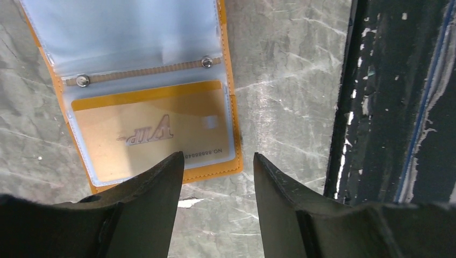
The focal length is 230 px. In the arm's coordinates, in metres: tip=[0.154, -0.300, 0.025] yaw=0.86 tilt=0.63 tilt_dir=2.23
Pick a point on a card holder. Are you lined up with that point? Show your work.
Card holder: at (136, 54)
Going straight down, the gripper lands at: (216, 153)
Offset right in the image ~ -0.045 m
Offset up in the image ~ 0.063 m
Image right, in the arm's axes = (cos(yaw), sin(yaw)) = (cos(0.86), sin(0.86)) = (0.652, 0.758)
Image up, in the arm's axes = (-sin(yaw), cos(yaw)) = (-0.758, 0.652)
Move = offset right * image right + offset up * image up = -0.045 * (0.652, 0.758) + 0.063 * (-0.758, 0.652) = (-0.077, 0.007) m
Goal = tip + move = (0.154, -0.300) + (-0.077, 0.007) = (0.077, -0.293) m
Distance to move = sqrt((-0.077)**2 + 0.007**2) = 0.077 m
Lined up (within 0.02 m)? 0.077 >= 0.02, so no
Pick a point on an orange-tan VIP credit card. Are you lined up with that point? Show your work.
Orange-tan VIP credit card: at (141, 124)
Going straight down, the gripper lands at: (216, 153)
Offset right in the image ~ -0.045 m
Offset up in the image ~ 0.022 m
Image right, in the arm's axes = (cos(yaw), sin(yaw)) = (cos(0.86), sin(0.86)) = (0.652, 0.758)
Image up, in the arm's axes = (-sin(yaw), cos(yaw)) = (-0.758, 0.652)
Move = offset right * image right + offset up * image up = -0.045 * (0.652, 0.758) + 0.022 * (-0.758, 0.652) = (-0.046, -0.020) m
Goal = tip + move = (0.154, -0.300) + (-0.046, -0.020) = (0.108, -0.320) m
Distance to move = sqrt((-0.046)**2 + (-0.020)**2) = 0.050 m
Lined up (within 0.02 m)? 0.050 >= 0.02, so no
